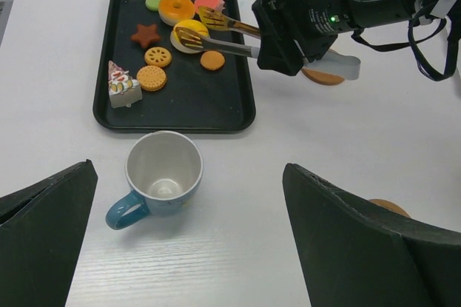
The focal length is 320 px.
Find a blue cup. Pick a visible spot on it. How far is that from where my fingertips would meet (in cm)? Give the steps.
Where the fingertips would meet: pixel (190, 168), depth ~ 14.9 cm
Blue cup: pixel (164, 160), depth ~ 39.4 cm
Ahead = object depth - fingertip depth = 39.4 - 14.9 = 24.5 cm
Right of the fingertips ~ -3.9 cm
Down from the fingertips ~ 1.7 cm
Straight-line distance = sqrt(ahead**2 + right**2 + down**2) = sqrt(24.5**2 + (-3.9)**2 + 1.7**2) = 24.9 cm
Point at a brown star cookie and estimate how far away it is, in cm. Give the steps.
Position in the image: (146, 36)
Edges: (131, 36), (160, 36)
Size in pixels = 160 - 131 = 29 px
Actual size ~ 5.0 cm
Depth = focal length * actual size / size in pixels = 320 * 5.0 / 29 = 55.2 cm
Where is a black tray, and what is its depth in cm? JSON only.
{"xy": [203, 103], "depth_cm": 51.0}
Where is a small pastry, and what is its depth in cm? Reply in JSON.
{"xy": [177, 9], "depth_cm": 57.8}
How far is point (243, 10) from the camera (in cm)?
63.8
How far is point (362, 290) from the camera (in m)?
0.078
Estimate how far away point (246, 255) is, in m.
0.396
